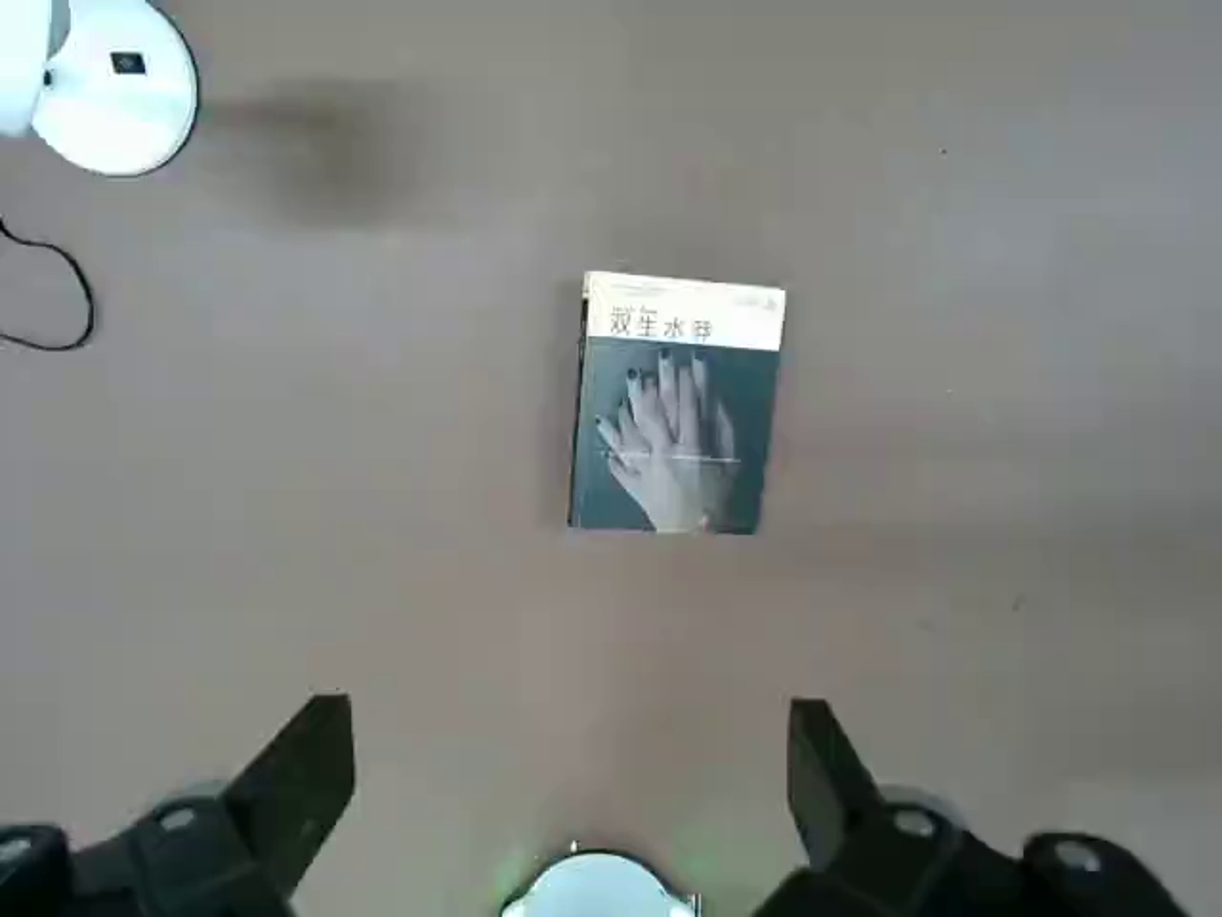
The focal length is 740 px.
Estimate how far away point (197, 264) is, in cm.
62.3
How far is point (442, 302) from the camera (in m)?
0.626
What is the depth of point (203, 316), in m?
0.631
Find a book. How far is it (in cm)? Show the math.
Pixel: (680, 354)
Edges: (668, 532), (685, 280)
Apparent size = √((685 - 668)² + (532 - 280)²) = 253 px
Physical size ≈ 20.9 cm
Depth = focal length · physical size / apparent size = 740 · 20.9 / 253 = 61.1 cm
